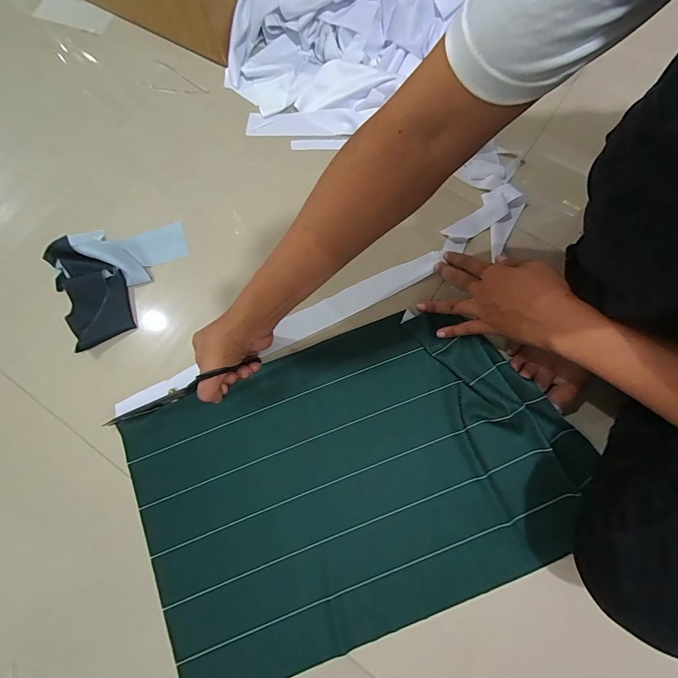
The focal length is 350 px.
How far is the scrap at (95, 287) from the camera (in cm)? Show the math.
Opposite edges: (63, 236), (101, 344)
Actual size ≈ 16.3 cm
Size in pixels = sqrt((101 - 63)^2 + (344 - 236)^2) = 114 px
Depth = focal length * actual size / size in pixels = 350 * 16.3 / 114 = 50.0 cm
